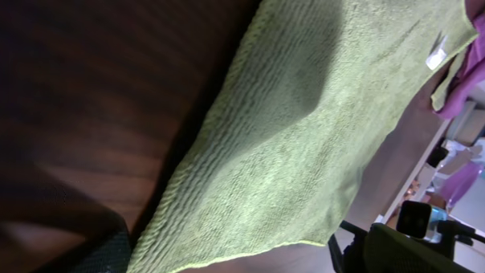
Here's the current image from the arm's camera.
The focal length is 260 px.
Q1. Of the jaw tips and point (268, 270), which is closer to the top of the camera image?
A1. The jaw tips are closer to the top edge than point (268, 270).

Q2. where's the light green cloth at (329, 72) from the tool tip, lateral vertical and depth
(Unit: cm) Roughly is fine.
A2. The light green cloth at (329, 72) is 5 centimetres right, 5 centimetres up and 7 centimetres forward.

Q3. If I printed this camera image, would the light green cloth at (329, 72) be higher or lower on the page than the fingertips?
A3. In the camera image, the light green cloth at (329, 72) appears higher than the fingertips.

